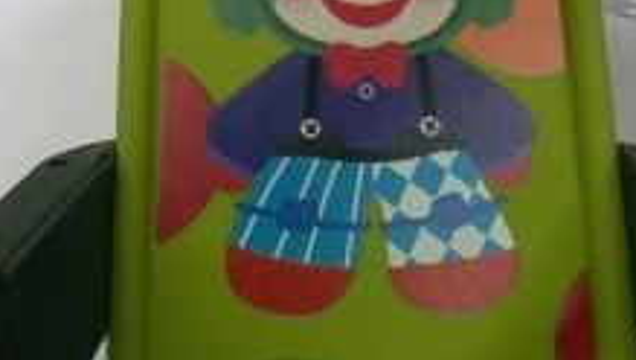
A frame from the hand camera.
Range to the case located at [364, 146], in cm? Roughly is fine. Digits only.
9
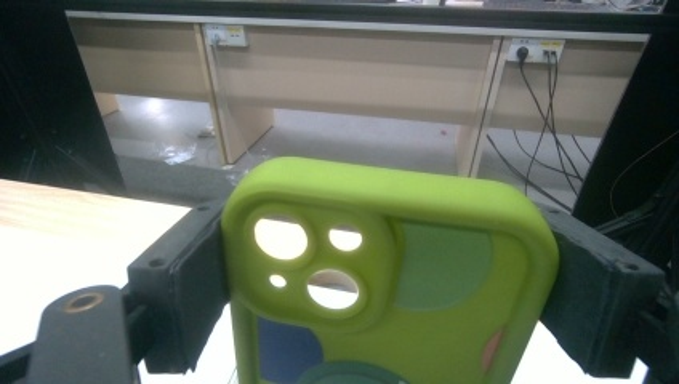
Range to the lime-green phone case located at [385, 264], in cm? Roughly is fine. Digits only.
8
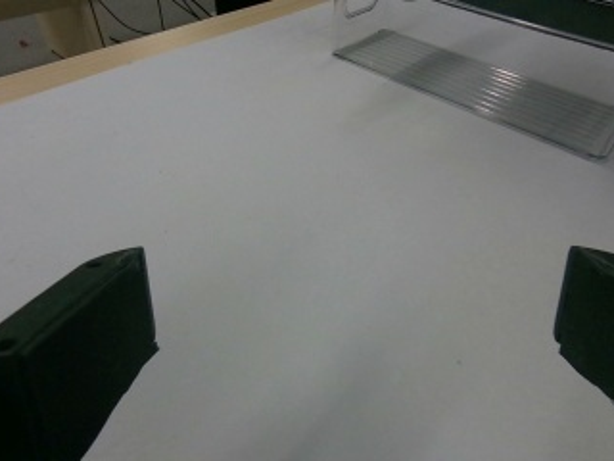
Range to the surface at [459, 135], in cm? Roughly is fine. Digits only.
31
